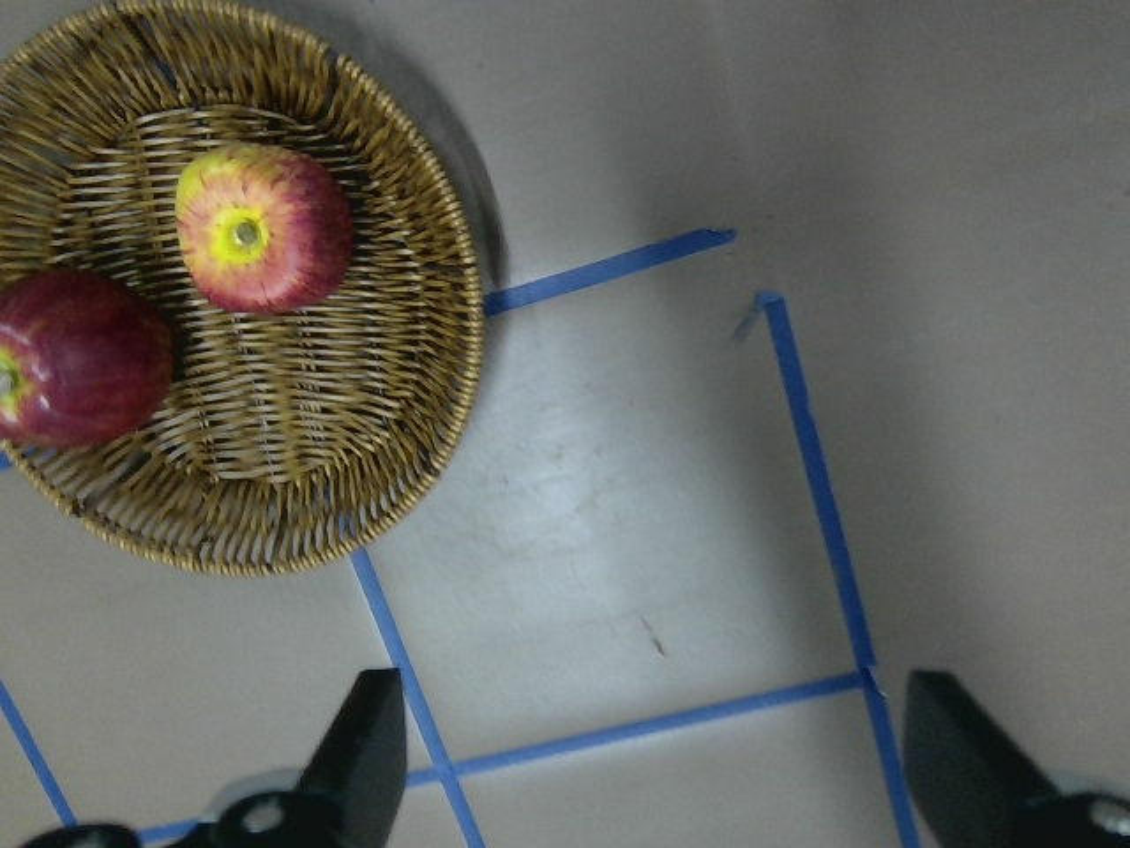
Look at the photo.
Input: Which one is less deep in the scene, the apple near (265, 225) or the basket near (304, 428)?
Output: the apple
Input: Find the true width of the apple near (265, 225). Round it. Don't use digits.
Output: seven centimetres
